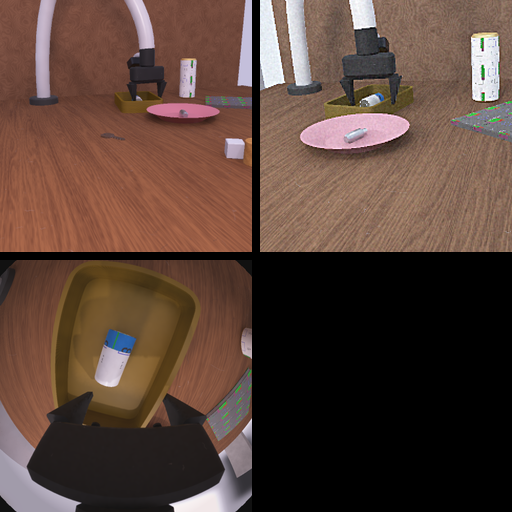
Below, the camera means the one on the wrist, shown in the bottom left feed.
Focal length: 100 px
> If the end effector travels 2.8 cm straight along where it's pointed, does it stop short of the book at (231, 407)?
A: Yes
B: No
B
> which way to nudge the arm for the book at (231, 407), left or right
A: right
B: left
A
> In the wrist-mounted camera's picture, how far above or below the tool's aim does the book at (231, 407) appear?
A: up by 5 cm
B: down by 5 cm
B
